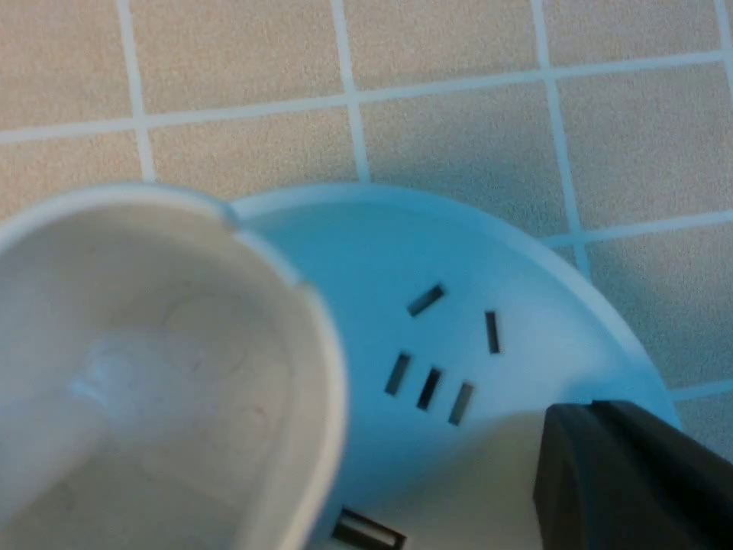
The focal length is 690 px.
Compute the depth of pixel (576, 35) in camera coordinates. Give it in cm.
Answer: 16.3 cm from the camera.
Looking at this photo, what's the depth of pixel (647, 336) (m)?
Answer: Around 0.162 m.
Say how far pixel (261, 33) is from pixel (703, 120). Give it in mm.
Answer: About 104 mm, straight-line.
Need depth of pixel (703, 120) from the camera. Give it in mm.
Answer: Somewhere near 167 mm.
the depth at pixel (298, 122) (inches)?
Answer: 6.0 in, roughly.
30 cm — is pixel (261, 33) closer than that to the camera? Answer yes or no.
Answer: Yes
